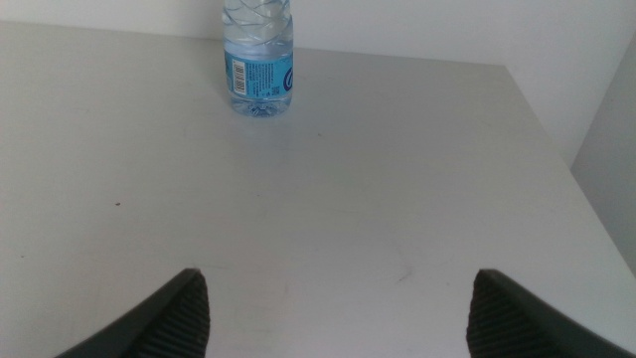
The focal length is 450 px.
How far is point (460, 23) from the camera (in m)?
0.59
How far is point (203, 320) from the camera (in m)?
0.11
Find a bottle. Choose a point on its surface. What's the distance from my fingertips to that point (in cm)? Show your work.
Where the fingertips would meet: pixel (339, 302), depth ≈ 11.9 cm
Bottle: pixel (256, 19), depth ≈ 40.5 cm
Ahead = object depth − fingertip depth = 40.5 − 11.9 = 28.6 cm
Right of the fingertips ≈ -5.6 cm
Down from the fingertips ≈ -17.7 cm
Total distance = √(ahead² + right² + down²) = √(28.6² + (-5.6)² + (-17.7)²) = 34.1 cm
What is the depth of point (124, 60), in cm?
56.2
